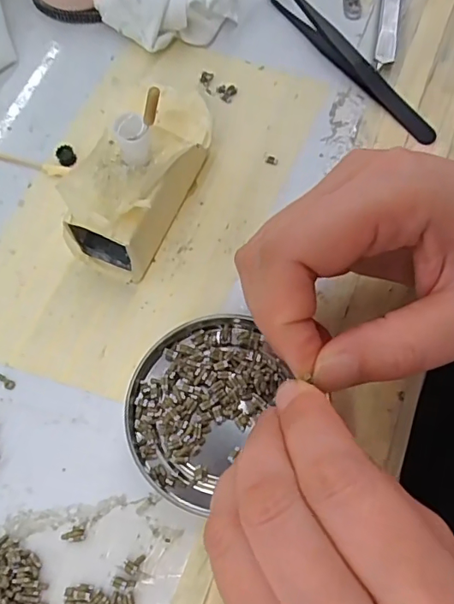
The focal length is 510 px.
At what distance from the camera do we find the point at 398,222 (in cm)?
14.9

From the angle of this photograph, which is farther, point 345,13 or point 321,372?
point 345,13

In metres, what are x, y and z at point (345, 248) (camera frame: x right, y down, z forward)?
(0.035, -0.015, 0.150)

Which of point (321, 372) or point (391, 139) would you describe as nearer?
point (321, 372)

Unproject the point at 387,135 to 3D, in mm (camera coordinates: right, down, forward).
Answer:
(81, -83, 265)

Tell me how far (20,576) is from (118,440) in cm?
5.9

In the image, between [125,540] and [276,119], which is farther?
[276,119]

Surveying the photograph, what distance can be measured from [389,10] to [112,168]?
0.187 meters

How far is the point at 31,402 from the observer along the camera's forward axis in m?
0.208

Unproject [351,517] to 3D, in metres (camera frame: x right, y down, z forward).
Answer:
(0.027, 0.047, 0.107)

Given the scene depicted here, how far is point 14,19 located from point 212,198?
0.158 metres

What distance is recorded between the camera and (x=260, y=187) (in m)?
0.252

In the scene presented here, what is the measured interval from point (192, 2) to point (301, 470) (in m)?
0.248

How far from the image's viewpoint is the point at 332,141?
0.264m

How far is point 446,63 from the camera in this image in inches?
11.00

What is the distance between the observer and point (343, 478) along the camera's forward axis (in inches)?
4.36

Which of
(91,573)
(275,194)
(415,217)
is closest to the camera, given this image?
(415,217)

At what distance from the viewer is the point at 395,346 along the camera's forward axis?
15.0cm

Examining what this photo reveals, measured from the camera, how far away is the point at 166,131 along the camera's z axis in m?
0.222

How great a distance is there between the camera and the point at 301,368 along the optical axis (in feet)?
0.496

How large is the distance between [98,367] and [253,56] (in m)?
0.189

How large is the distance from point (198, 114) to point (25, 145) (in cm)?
9.6

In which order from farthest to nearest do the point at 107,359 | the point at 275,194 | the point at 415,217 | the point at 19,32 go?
the point at 19,32 → the point at 275,194 → the point at 107,359 → the point at 415,217
